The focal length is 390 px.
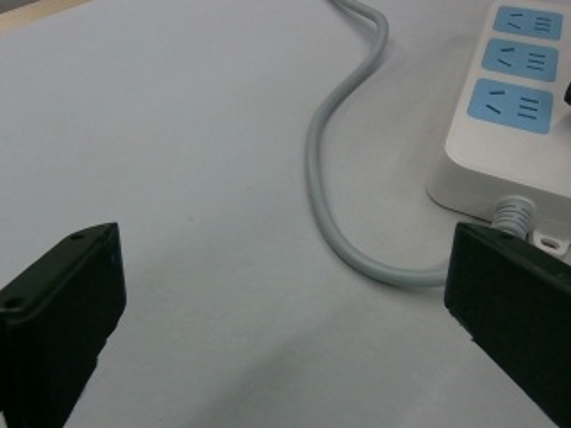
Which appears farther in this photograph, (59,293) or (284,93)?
(284,93)

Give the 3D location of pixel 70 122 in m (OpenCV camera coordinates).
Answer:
(-0.136, -0.058, 0.234)

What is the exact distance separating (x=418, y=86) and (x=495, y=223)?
0.121 metres

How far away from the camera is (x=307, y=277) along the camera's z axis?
16.9 centimetres

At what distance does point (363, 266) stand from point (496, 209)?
0.061 meters

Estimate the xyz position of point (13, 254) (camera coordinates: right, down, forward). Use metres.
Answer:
(-0.130, 0.019, 0.175)

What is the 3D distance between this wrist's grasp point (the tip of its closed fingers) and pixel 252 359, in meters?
0.060

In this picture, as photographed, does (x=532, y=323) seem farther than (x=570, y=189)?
No

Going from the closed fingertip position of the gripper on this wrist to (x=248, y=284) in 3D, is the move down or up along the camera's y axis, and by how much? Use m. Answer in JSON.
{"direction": "down", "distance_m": 0.023}

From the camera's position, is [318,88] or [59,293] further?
[318,88]

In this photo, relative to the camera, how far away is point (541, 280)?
7.6cm

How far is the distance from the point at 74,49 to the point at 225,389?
280 millimetres

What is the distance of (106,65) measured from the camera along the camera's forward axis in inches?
10.71

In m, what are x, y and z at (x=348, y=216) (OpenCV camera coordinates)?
(0.030, 0.001, 0.189)

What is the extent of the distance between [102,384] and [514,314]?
0.137 metres

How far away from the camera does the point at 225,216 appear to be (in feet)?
0.621

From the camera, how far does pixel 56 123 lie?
23.3cm

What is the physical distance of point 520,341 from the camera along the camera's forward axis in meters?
0.080

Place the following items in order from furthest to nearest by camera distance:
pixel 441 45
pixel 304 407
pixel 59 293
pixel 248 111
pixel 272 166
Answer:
pixel 441 45 → pixel 248 111 → pixel 272 166 → pixel 304 407 → pixel 59 293

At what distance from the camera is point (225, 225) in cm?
18.6

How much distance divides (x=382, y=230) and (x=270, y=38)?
0.185 metres

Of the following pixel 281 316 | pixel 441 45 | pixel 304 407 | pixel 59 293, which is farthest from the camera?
pixel 441 45

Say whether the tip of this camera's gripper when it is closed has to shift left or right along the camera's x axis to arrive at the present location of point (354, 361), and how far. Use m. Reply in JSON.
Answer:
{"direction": "right", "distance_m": 0.025}

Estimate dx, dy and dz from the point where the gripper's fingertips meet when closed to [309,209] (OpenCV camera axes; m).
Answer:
(0.011, -0.010, 0.078)

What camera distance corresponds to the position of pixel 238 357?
0.148 metres

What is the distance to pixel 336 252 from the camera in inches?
6.93

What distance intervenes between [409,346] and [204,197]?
0.116m
